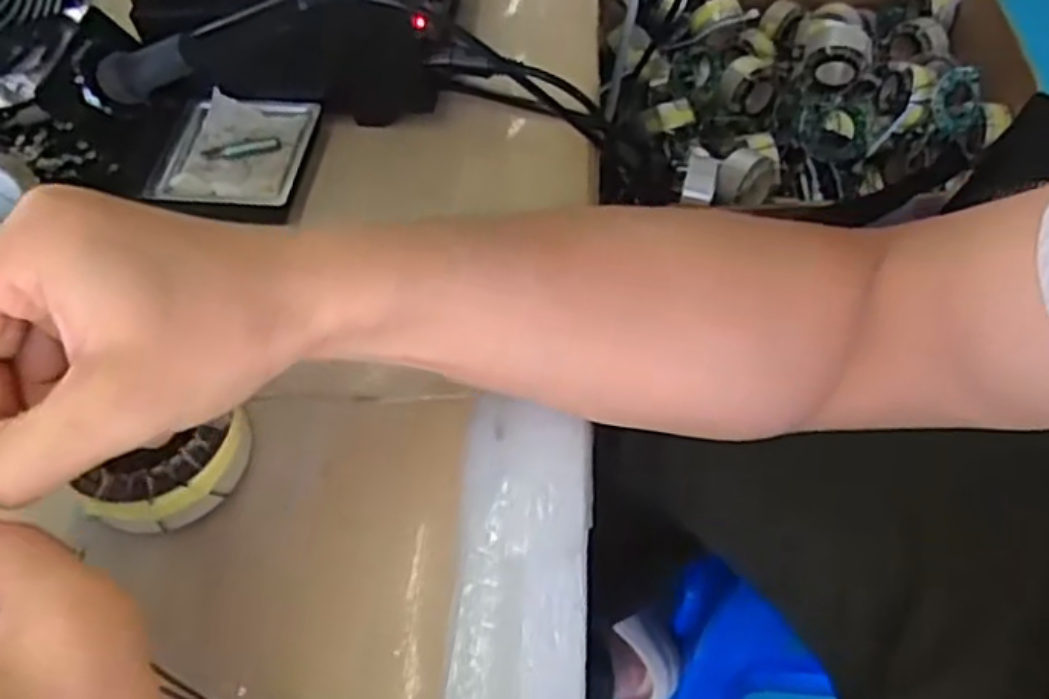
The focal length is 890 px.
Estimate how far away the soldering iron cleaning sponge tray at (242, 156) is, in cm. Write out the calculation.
Endpoints: (143, 197), (319, 106)
Actual span ≈ 9.8 cm
Span in pixels = √((319 − 143)² + (197 − 106)²) = 198 px
Depth = focal length × actual span / span in pixels = 890 × 9.8 / 198 = 44.1 cm
